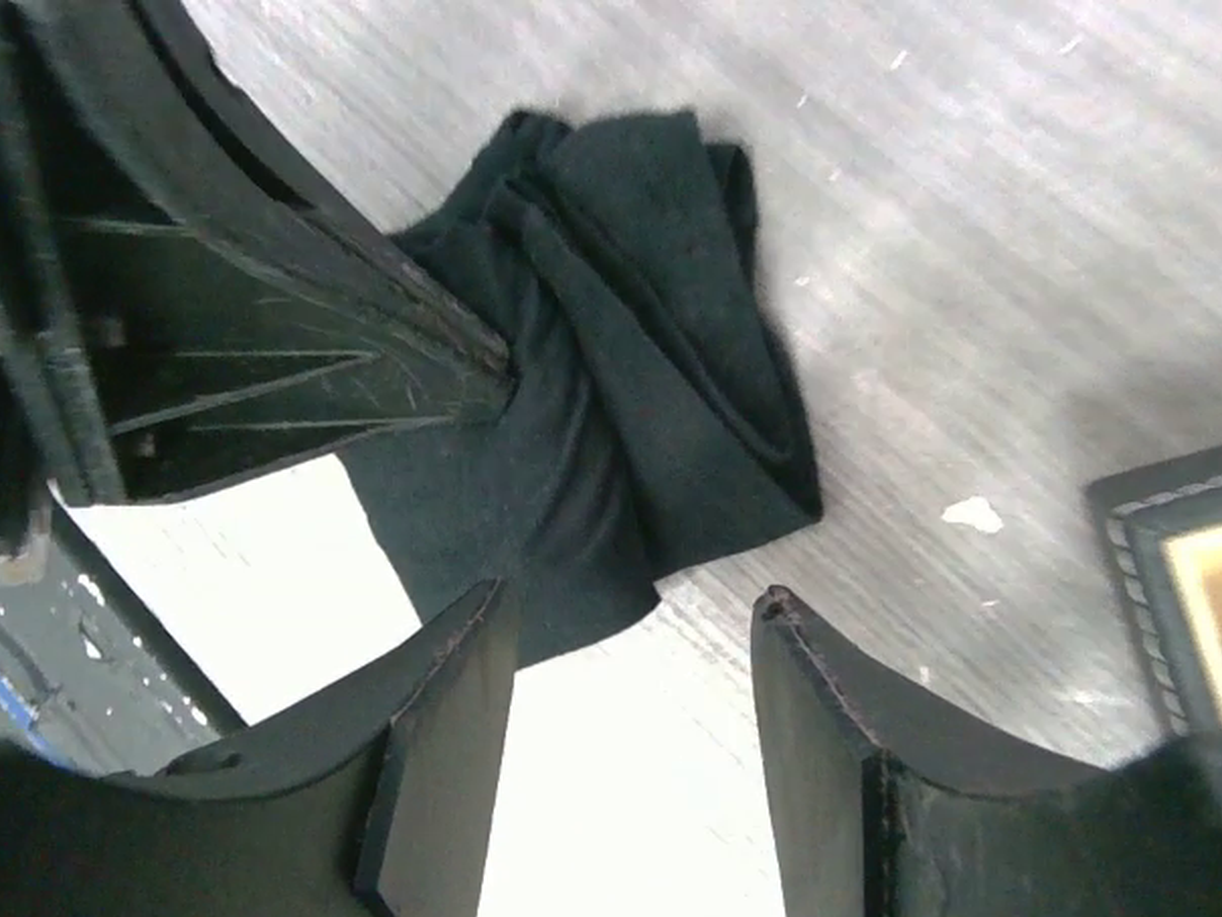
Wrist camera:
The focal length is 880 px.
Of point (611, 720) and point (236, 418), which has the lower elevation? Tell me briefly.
The one that's lower is point (611, 720).
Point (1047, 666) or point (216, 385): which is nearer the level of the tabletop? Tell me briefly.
Of point (1047, 666) and point (216, 385), point (1047, 666) is lower.
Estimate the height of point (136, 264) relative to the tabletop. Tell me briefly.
Relative to the tabletop, the height of point (136, 264) is 0.098m.
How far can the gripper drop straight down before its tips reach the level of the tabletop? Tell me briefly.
The tool tip's height over the tabletop is 0.064m.
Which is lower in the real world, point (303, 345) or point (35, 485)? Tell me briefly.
The one that's lower is point (303, 345).
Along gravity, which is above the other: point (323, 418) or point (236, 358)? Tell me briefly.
The one that's higher is point (236, 358).
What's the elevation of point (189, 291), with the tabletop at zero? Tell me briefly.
Relative to the tabletop, the height of point (189, 291) is 0.090m.
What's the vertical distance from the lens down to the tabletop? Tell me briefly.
The camera is 0.201m above the tabletop.
